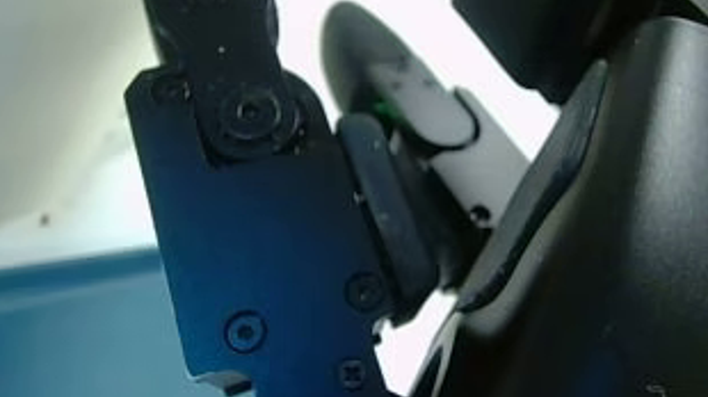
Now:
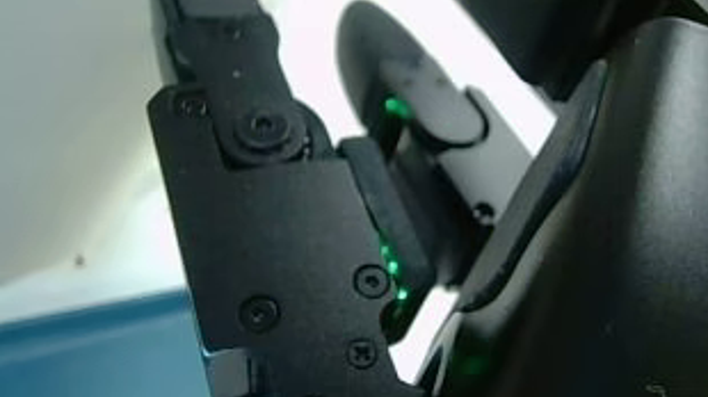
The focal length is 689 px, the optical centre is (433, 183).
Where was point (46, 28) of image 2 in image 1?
out of view
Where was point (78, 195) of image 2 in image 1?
[36, 132]
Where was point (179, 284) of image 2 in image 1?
[153, 244]
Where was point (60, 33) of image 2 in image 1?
out of view
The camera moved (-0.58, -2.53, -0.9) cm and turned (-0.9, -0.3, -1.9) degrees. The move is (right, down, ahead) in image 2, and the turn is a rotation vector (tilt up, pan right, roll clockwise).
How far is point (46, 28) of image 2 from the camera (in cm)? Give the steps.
Same point in image 1: out of view, so can't triangulate
Depth by eye ≈ 15.9 cm
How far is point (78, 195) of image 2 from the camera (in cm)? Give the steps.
Same point in image 1: (36, 132)
Lens distortion: small
Corrected for the turn = (36, 132) rotated by (0.9, 0.3, 1.9) degrees = (42, 108)
Shift in y = 108 - 195 = -87 px
Pixels from centre = 108 - 183 = -75 px
Depth = (focal length · move down - pixels from centre · move ahead) / shift = (689 · (-2.53) - (-75) · (-0.9)) / (-87) = (-1743.17 - 67.5) / (-87) = -1810.67 / (-87) = 20.8 cm
